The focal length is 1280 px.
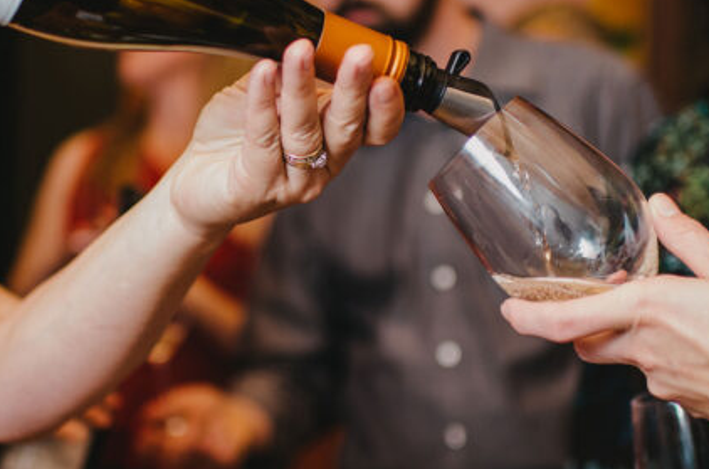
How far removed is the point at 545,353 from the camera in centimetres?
230

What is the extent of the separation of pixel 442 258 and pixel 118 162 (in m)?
0.87

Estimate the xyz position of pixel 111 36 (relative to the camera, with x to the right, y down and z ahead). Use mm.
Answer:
(-193, -157, 1017)

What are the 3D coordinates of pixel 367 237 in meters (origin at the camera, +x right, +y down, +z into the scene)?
(0.02, 0.01, 2.49)

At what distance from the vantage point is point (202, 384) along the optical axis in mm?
2788

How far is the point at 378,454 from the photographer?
240 centimetres

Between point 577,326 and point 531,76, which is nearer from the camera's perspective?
point 577,326

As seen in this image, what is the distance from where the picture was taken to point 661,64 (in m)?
4.60

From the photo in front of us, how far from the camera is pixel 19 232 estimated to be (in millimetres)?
3872

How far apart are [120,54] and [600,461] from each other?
2305 millimetres

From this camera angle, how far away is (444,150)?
2557mm

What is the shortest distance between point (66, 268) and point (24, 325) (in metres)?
0.06

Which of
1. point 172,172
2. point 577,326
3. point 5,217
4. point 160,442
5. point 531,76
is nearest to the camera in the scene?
point 577,326

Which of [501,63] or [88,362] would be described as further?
[501,63]

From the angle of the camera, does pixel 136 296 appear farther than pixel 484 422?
No

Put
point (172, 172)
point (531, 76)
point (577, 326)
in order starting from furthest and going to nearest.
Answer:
point (531, 76) > point (172, 172) > point (577, 326)

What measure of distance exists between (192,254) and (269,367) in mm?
1503

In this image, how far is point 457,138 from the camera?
253 centimetres

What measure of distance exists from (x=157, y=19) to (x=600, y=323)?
45 centimetres

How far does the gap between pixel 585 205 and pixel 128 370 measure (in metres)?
0.43

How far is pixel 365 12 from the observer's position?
2.52 meters

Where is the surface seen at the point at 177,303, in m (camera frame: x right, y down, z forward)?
(-0.15, 0.06, 1.06)

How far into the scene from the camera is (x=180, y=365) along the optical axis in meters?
2.75
